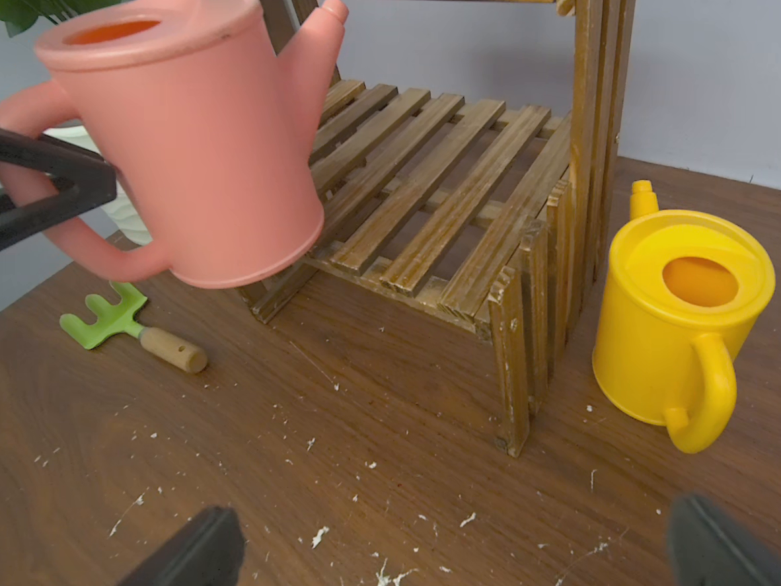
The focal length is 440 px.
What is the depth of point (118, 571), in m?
0.326
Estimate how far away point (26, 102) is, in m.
0.185
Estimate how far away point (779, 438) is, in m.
0.312
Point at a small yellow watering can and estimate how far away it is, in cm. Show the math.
Location: (690, 287)
Edges: (641, 419), (710, 215)
Size in pixels = √((710 − 641)² + (419 − 215)²) = 215 px
Real size ≈ 14.3 cm
Depth = focal length × real size / size in pixels = 440 × 14.3 / 215 = 29.3 cm
